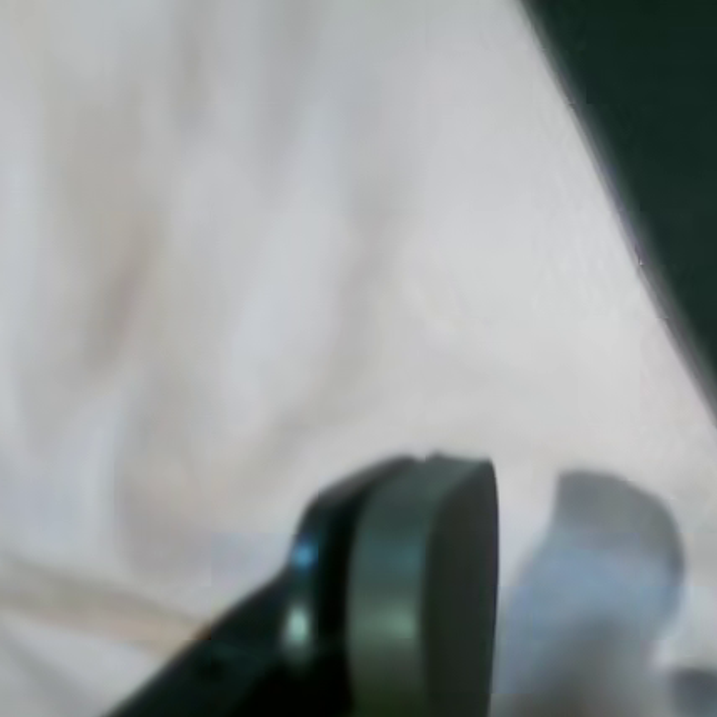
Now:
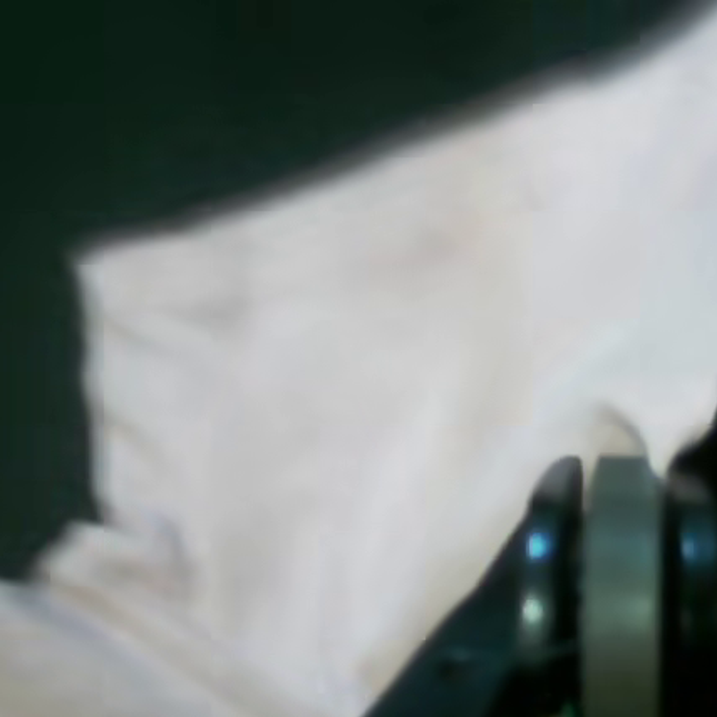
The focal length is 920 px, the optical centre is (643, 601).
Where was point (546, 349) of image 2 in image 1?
[104, 91]
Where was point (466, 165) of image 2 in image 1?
out of view
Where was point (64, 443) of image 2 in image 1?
out of view
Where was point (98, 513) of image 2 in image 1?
out of view
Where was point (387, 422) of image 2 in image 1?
out of view
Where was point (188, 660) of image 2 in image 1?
out of view
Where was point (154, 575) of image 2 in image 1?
out of view
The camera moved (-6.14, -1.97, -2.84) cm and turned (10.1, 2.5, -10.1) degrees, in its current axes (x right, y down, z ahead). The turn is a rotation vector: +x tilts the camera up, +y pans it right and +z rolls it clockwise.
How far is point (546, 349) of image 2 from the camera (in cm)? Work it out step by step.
In image 1: (104, 91)
Lens distortion: small
Corrected for the turn = (104, 91) rotated by (-10.1, -2.5, 10.1) degrees = (177, 195)
Parallax in x = 177 − 546 = -369 px
Pixels from centre = 177 − 643 = -466 px
Depth = (focal length × move right − pixels from centre × move ahead) / parallax = (920 × (-6.14) − (-466) × (-2.84)) / (-369) = (-5648.8 − 1323.44) / (-369) = -6972.24 / (-369) = 18.9 cm
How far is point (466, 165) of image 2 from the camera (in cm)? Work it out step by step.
In image 1: out of view, so can't triangulate
Depth by eye ≈ 18.9 cm
